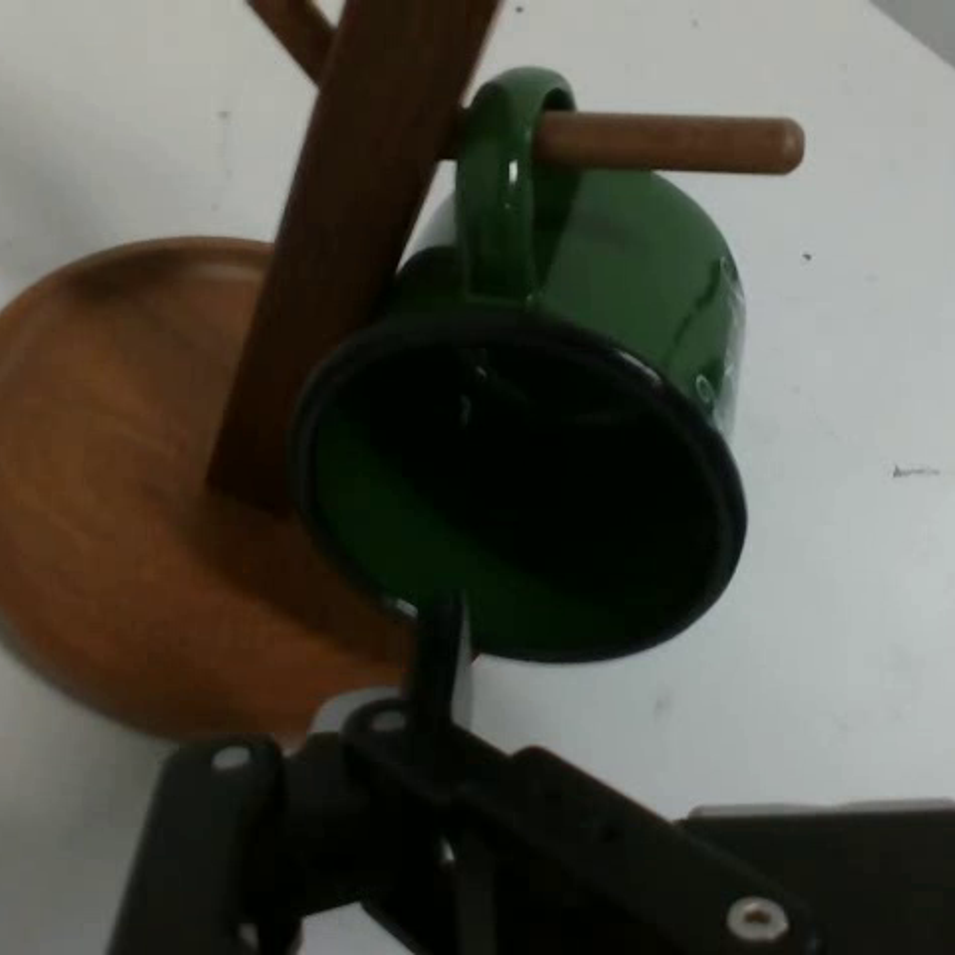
Measure the low peg for me, longest side. Measure in centimetres. Just the number.
4.5
